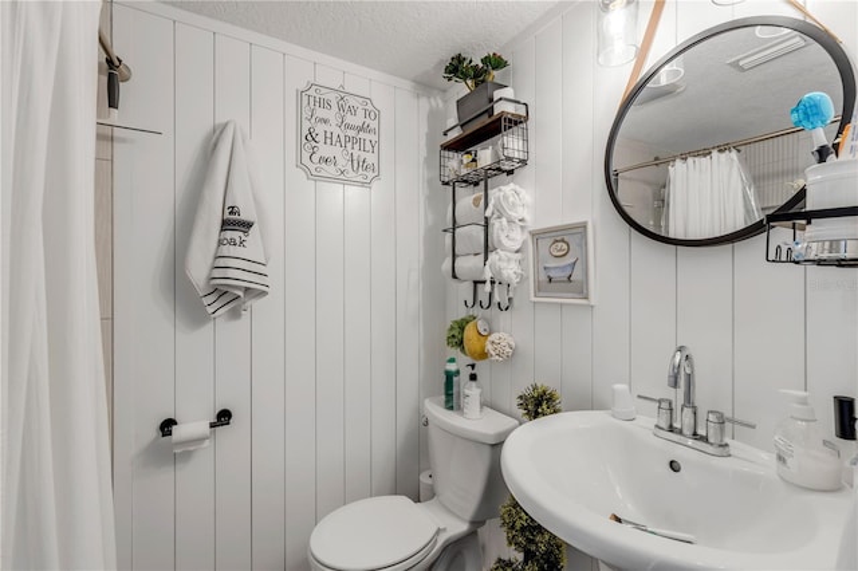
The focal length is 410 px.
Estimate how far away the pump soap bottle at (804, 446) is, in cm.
73.7
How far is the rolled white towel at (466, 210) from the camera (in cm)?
159.1
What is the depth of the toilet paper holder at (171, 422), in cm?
138.4
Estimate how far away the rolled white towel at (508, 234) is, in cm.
143.2
